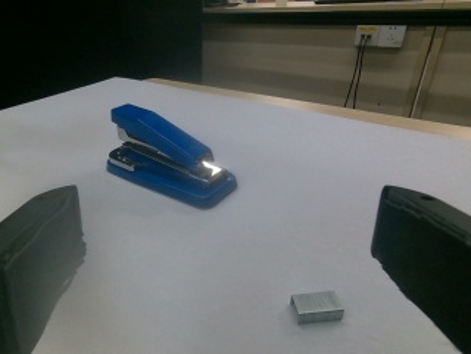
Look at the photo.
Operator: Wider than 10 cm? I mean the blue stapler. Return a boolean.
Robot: False
